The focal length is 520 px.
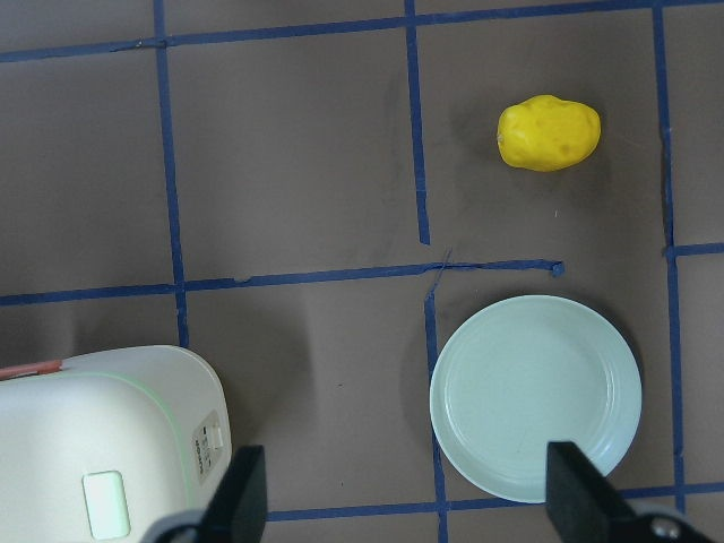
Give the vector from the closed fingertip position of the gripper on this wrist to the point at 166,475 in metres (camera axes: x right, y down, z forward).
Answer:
(-0.150, 0.083, 0.200)

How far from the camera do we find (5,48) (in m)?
0.517

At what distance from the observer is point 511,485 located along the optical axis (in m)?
0.517

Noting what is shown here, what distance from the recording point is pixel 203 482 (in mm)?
409

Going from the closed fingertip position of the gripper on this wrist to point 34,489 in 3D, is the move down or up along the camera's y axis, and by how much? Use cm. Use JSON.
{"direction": "down", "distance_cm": 8.7}

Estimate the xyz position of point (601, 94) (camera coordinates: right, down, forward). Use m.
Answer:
(0.227, -0.170, 0.510)

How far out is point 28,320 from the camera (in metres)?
0.527

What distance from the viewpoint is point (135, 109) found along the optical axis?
0.517 meters

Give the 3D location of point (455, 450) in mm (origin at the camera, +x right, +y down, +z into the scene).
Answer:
(85, 180, 516)

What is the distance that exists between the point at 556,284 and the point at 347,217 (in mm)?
217

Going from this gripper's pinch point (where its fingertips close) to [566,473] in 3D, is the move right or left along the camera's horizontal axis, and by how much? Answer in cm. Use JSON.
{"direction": "right", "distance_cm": 4.0}

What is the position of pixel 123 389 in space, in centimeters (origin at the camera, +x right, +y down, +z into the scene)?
(-17.0, 8.5, 36.3)

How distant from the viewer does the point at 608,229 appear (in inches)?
20.34

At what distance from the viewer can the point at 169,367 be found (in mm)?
435

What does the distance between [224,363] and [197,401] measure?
0.094m

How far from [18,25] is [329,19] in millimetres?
310

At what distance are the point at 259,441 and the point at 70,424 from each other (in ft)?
0.718

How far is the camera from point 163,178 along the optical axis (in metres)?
0.518

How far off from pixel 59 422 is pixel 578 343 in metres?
0.446

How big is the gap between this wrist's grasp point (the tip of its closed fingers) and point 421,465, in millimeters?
399

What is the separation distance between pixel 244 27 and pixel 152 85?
0.354 ft

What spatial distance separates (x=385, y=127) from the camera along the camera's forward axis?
1.691 feet
